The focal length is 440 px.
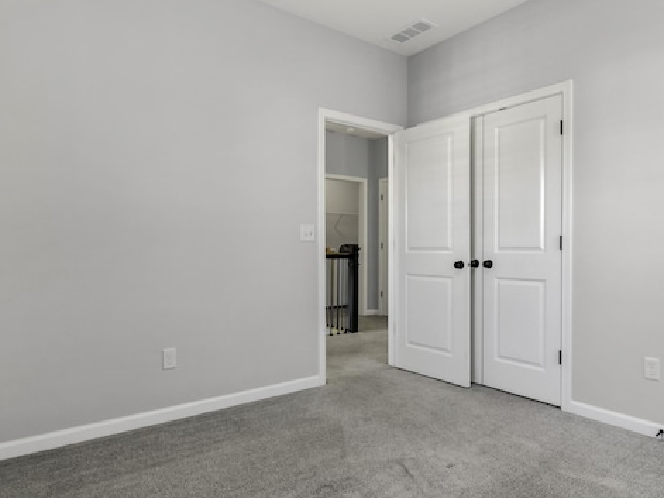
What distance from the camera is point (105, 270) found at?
2559 mm

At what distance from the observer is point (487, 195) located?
323cm

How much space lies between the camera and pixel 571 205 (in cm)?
273

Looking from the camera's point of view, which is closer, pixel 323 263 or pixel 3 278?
pixel 3 278

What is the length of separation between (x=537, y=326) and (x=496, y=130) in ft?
4.64

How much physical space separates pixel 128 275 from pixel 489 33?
299cm

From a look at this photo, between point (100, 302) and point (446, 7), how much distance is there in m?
2.96

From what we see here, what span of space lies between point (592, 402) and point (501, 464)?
3.20 ft

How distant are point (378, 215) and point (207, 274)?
4.38 meters

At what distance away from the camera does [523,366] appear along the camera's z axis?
2998 mm

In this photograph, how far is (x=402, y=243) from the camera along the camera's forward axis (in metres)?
3.86

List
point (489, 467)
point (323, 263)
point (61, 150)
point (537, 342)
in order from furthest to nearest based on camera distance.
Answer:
point (323, 263) > point (537, 342) > point (61, 150) > point (489, 467)

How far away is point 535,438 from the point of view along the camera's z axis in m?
2.37

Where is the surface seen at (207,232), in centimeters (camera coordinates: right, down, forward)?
(-79, -11, 291)

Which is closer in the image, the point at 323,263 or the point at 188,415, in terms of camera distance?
the point at 188,415

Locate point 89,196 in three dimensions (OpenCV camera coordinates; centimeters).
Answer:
(-132, -29, 251)

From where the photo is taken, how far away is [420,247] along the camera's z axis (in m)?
3.69

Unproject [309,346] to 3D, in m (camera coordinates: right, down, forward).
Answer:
(-0.16, 0.74, 3.36)

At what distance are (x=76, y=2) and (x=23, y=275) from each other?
149 cm

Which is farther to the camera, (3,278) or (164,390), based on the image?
(164,390)

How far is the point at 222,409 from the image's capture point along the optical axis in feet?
9.60

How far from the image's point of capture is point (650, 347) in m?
2.40

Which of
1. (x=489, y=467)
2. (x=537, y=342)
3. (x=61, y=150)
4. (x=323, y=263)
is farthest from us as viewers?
(x=323, y=263)
